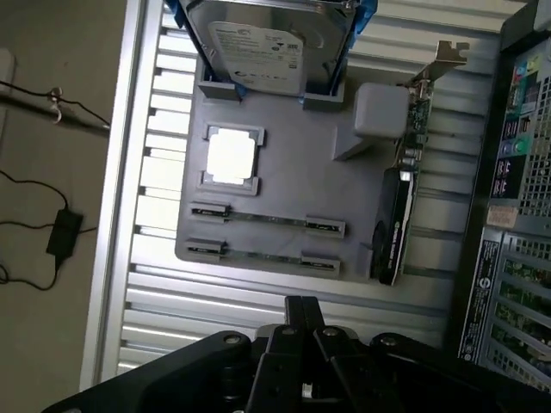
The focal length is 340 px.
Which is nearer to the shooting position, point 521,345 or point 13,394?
point 521,345

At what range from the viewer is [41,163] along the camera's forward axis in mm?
1211

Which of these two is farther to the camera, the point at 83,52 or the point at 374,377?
the point at 83,52

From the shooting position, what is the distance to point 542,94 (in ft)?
0.87

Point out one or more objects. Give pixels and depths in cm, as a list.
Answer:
- ram (267, 220): 33.0 cm
- upright card (396, 215): 25.5 cm
- hard drive (267, 43): 22.2 cm
- pale square chip (232, 157): 31.5 cm
- grey fixture tray (284, 172): 32.7 cm

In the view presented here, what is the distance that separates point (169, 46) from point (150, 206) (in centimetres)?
16.1

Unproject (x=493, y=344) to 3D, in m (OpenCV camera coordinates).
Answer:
(0.198, 0.121, 0.303)

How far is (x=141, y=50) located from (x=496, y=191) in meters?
0.37

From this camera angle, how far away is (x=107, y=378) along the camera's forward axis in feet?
1.15

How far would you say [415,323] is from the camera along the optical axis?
0.34m

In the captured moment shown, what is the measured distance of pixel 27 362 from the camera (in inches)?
49.47

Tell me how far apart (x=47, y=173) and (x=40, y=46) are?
0.46m

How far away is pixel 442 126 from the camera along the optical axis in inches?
13.01

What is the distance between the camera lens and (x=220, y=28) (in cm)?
21.1

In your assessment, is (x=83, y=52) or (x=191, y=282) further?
(x=83, y=52)

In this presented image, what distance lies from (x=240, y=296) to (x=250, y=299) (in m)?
0.01

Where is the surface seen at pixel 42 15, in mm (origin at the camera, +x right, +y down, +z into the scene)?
(-840, -704, 1213)

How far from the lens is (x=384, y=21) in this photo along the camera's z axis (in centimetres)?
32.8
